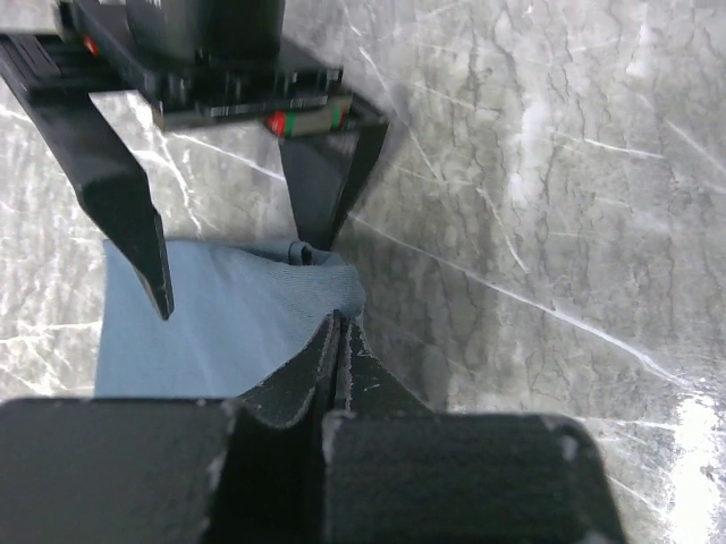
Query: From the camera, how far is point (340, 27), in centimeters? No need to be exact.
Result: 25 centimeters
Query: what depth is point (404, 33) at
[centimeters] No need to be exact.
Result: 23 centimeters
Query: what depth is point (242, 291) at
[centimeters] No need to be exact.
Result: 25 centimeters
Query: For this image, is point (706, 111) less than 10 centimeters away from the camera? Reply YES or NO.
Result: NO
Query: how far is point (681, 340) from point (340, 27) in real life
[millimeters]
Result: 231 millimeters
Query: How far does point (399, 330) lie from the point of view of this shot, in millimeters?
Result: 225 millimeters
